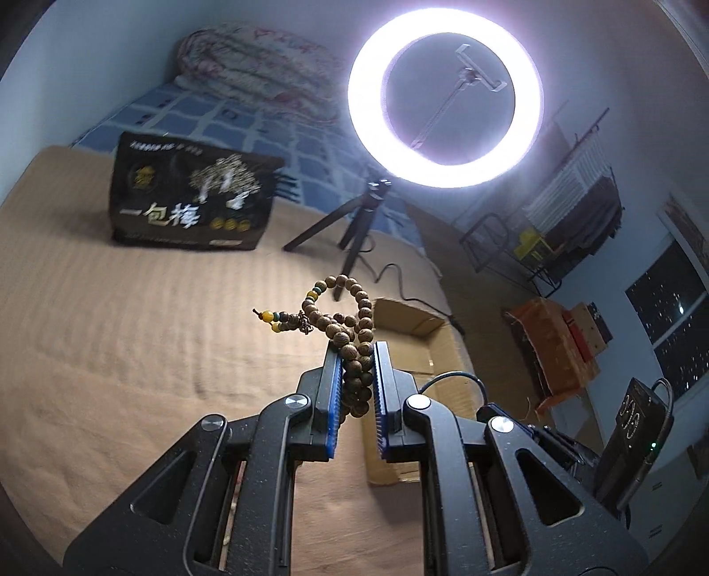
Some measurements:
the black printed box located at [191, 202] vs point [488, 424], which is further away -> the black printed box located at [191, 202]
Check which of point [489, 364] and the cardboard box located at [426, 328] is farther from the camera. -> point [489, 364]
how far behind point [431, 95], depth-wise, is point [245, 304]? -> approx. 69 mm
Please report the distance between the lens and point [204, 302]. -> approx. 314 mm
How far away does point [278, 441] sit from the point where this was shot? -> approx. 61 mm
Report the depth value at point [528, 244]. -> approx. 1945 mm
